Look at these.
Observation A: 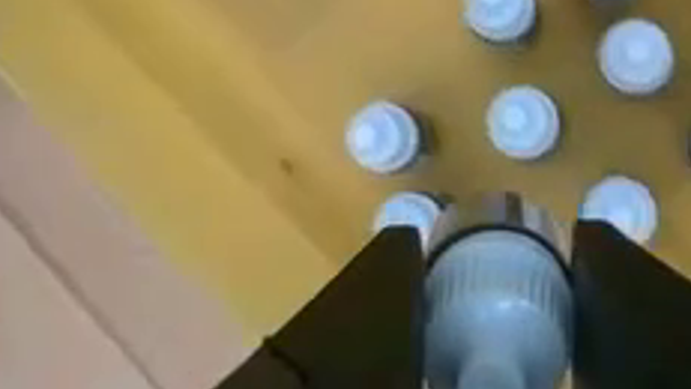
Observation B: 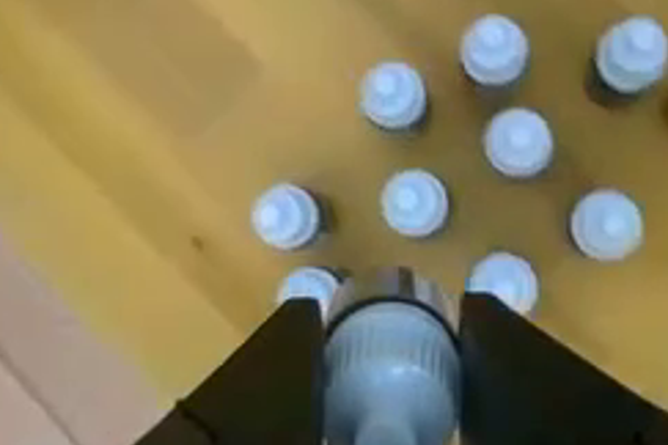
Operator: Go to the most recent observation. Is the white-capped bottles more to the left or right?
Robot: right
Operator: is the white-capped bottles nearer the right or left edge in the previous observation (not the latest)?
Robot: right
